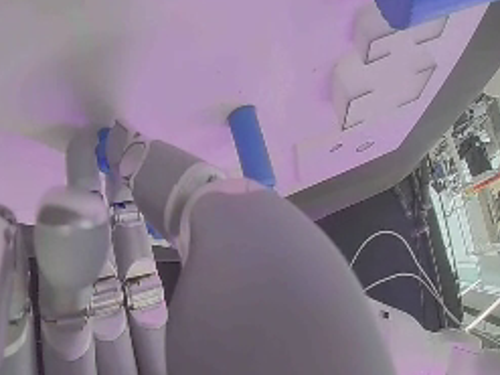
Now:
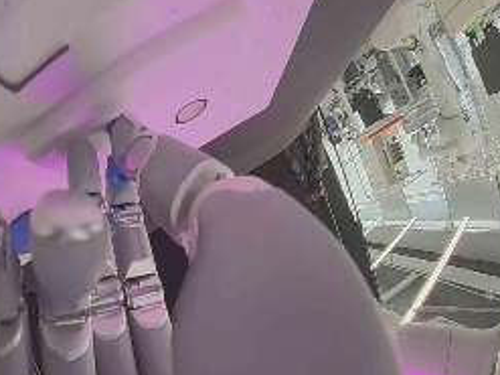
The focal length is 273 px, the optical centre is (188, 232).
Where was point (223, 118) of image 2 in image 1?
[373, 152]
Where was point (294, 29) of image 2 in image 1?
[422, 108]
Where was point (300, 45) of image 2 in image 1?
[424, 115]
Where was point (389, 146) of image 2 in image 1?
[494, 201]
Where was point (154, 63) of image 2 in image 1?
[364, 122]
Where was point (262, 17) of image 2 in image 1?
[409, 104]
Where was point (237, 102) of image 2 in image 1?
[384, 144]
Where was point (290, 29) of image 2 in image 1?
[420, 108]
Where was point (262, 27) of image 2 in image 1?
[408, 108]
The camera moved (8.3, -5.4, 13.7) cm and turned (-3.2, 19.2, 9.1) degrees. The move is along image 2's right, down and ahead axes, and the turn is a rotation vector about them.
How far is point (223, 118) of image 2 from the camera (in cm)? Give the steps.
Same point in image 1: (373, 152)
Lens distortion: too large to triangulate
Depth ≈ 21.8 cm
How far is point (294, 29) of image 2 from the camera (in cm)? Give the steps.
Same point in image 1: (422, 108)
Lens distortion: too large to triangulate
Depth ≈ 14.4 cm
